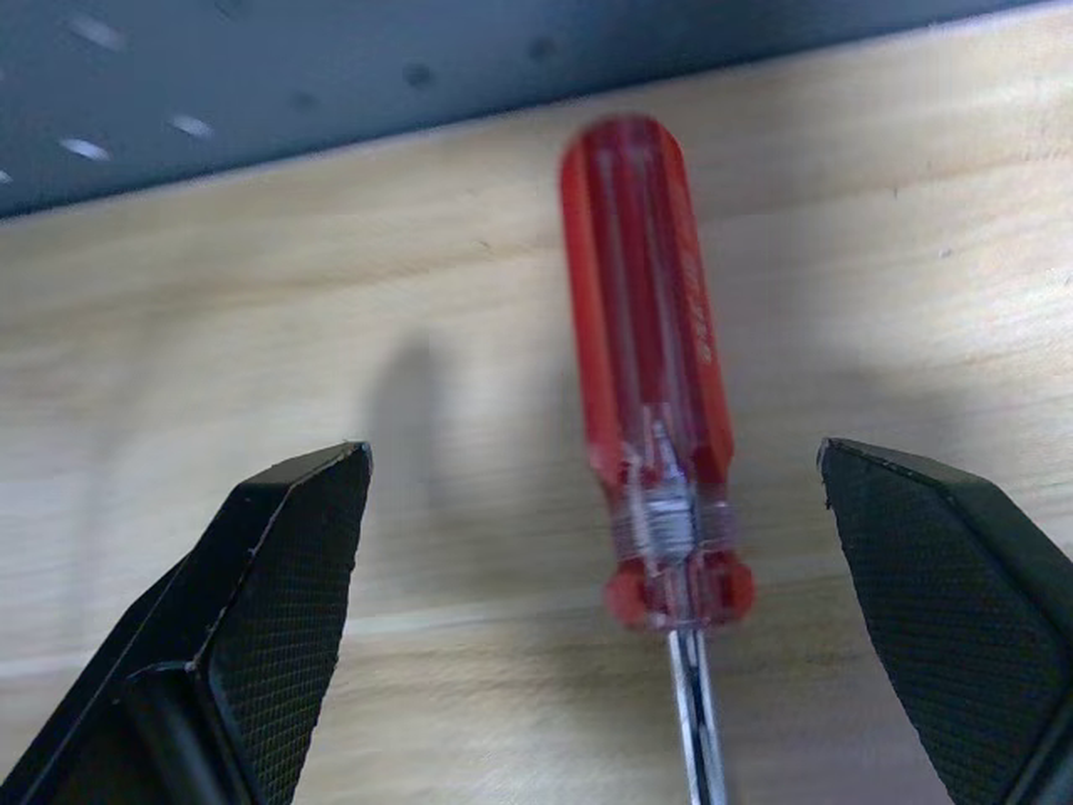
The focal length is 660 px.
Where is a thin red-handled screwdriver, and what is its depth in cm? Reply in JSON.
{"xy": [644, 369], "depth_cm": 11.0}
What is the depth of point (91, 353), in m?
0.150
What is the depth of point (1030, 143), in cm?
12.4
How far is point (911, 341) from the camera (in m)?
0.118
